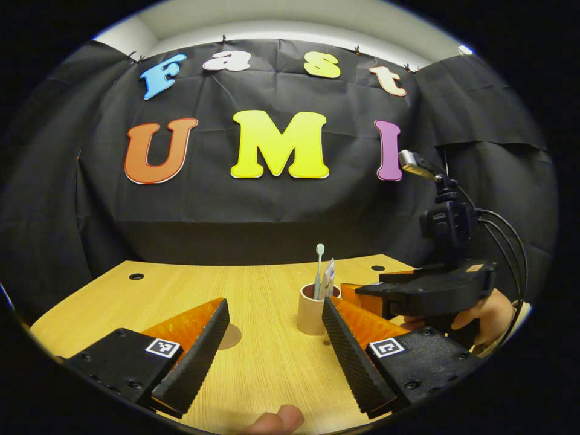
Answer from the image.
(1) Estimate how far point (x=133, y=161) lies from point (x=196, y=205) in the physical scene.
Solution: 0.325 meters
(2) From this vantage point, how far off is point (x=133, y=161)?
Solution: 0.498 meters
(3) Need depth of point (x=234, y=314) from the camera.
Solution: 0.338 meters
